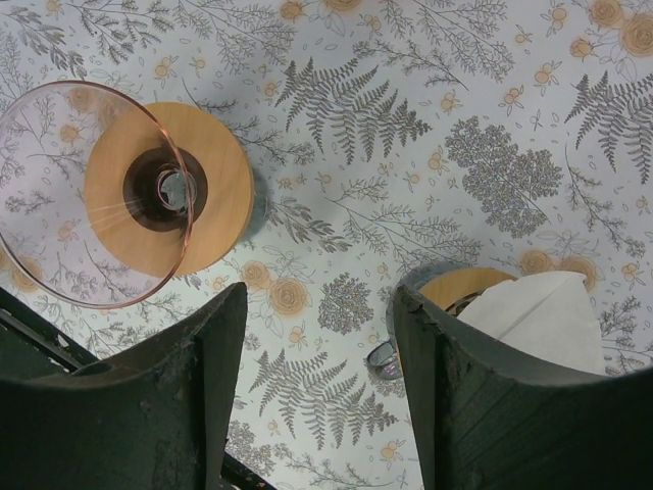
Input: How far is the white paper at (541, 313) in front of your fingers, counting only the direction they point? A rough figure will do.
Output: The white paper at (541, 313) lies ahead of the gripper tips, along the gripper axis, by 0.03m.
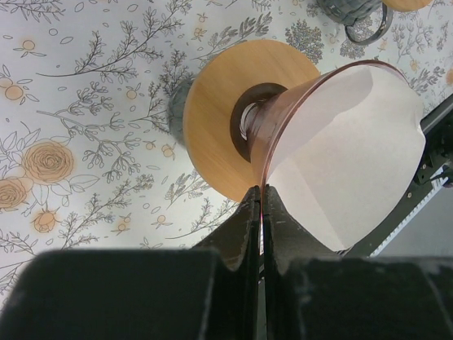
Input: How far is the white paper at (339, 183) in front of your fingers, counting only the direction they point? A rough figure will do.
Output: The white paper at (339, 183) lies ahead of the gripper tips, along the gripper axis, by 0.02m.
